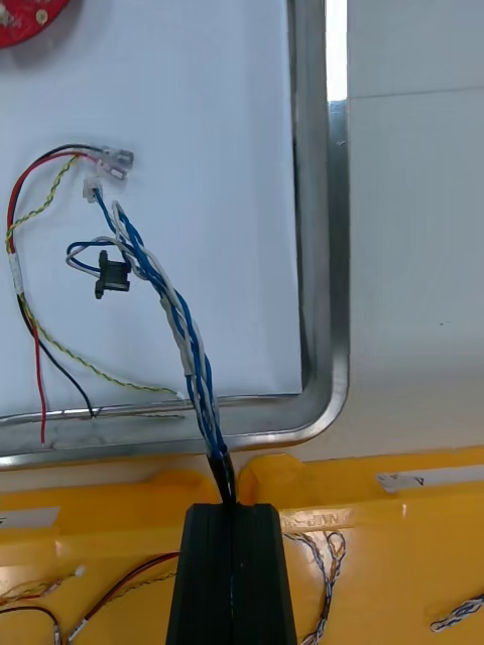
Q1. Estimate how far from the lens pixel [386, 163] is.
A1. 23.3 centimeters

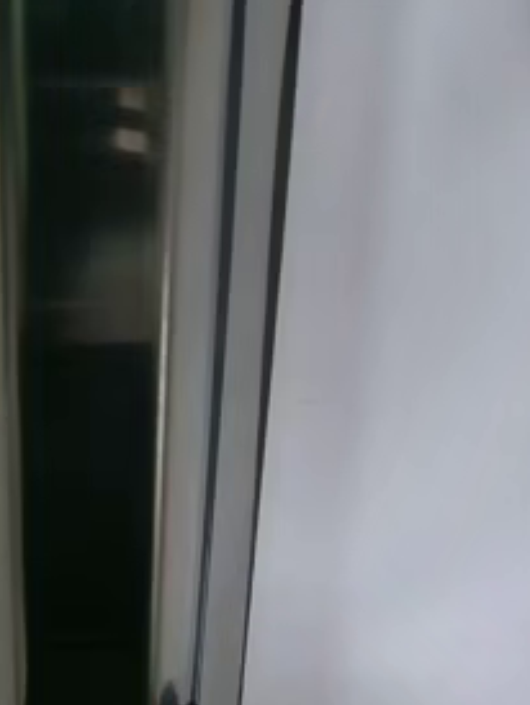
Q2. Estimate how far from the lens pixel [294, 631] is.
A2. 12.2 centimeters

